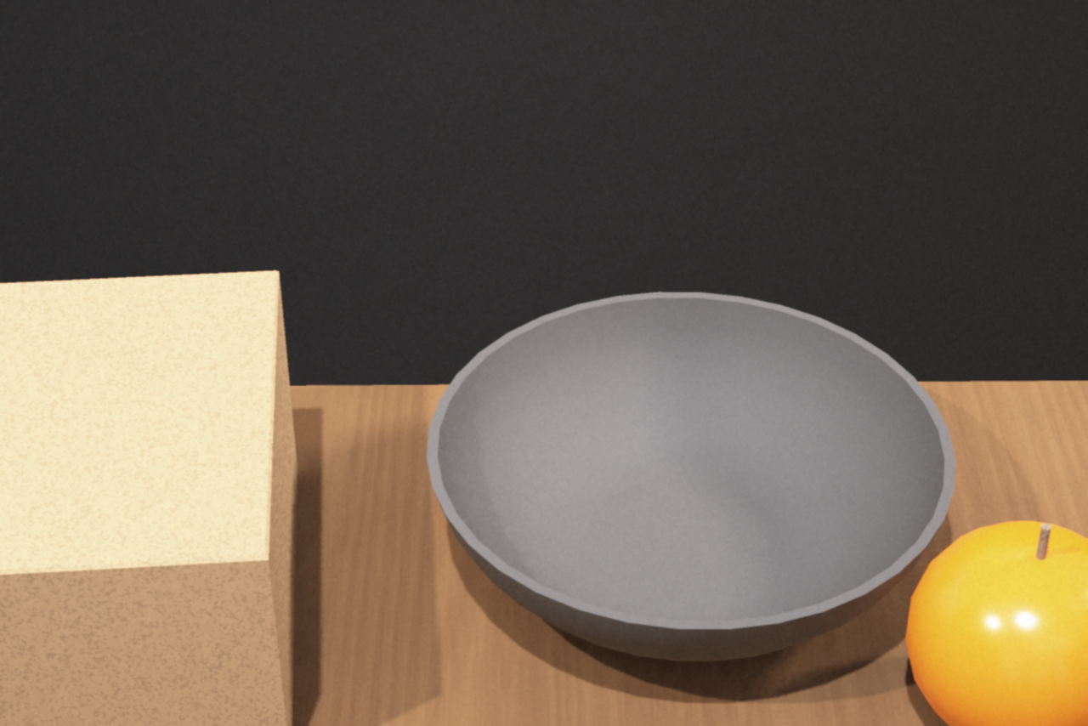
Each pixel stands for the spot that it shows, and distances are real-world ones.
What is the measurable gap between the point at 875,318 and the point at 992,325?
5.6 centimetres

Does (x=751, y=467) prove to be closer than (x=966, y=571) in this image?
No

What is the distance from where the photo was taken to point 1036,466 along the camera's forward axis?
0.642m

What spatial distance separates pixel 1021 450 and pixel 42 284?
298 mm

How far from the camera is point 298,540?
61.5 centimetres

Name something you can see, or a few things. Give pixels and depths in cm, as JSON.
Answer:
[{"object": "bowl", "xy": [690, 473], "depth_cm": 63.3}]

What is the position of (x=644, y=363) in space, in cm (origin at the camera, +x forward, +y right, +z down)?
(64.5, 3.1, 0.0)

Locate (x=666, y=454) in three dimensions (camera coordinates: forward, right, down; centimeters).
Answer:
(63.9, 3.7, 2.8)

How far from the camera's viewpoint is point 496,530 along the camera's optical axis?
0.596m

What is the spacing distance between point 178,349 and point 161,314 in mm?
18

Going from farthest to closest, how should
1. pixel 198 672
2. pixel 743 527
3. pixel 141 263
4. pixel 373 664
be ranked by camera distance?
pixel 141 263
pixel 743 527
pixel 373 664
pixel 198 672

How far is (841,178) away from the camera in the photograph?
942mm

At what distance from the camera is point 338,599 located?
1.953 ft

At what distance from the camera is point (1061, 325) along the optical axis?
3.256 feet

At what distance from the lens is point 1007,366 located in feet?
3.304

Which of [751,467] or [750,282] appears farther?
[750,282]

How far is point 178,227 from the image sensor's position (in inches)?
37.57
